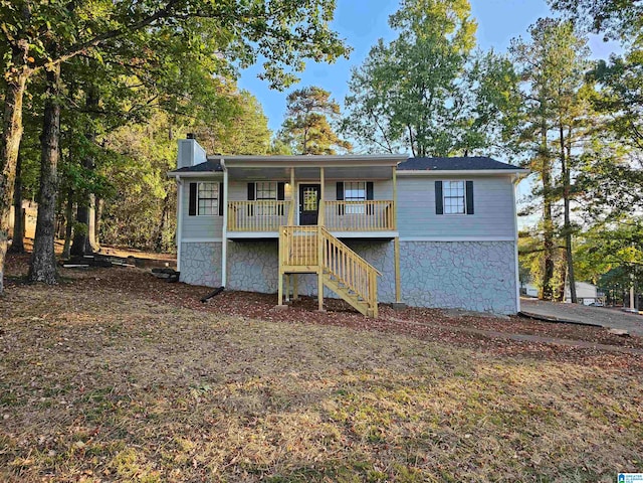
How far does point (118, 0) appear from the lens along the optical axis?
917 cm

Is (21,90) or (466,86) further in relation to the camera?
(466,86)

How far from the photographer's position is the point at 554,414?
414 centimetres

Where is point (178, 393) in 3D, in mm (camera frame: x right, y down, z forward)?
(-1489, 1583, 3857)

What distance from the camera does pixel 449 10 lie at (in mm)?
22328

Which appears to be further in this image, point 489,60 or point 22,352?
point 489,60

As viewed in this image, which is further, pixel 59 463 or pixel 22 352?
pixel 22 352

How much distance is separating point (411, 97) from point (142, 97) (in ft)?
47.7

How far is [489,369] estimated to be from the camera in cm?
543

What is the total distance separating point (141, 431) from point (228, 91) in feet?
71.8

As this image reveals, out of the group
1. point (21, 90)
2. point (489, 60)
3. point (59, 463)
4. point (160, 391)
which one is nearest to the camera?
point (59, 463)

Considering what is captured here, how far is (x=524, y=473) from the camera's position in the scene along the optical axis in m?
3.13

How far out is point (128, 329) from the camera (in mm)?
5824

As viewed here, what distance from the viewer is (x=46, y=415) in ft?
10.8

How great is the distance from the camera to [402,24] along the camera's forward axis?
2269 centimetres

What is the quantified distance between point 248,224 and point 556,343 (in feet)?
27.1

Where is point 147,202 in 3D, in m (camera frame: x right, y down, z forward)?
(-10.18, -2.26, 21.67)

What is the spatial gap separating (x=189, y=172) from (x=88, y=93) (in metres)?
3.68

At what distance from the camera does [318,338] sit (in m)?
6.43

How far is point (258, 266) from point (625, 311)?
15.3m

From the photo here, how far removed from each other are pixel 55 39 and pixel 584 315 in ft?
54.7

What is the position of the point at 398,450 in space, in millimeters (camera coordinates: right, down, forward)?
(677, 1838, 3270)

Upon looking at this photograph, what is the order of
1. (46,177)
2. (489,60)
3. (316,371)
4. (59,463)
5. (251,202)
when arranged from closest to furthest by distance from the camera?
(59,463)
(316,371)
(46,177)
(251,202)
(489,60)
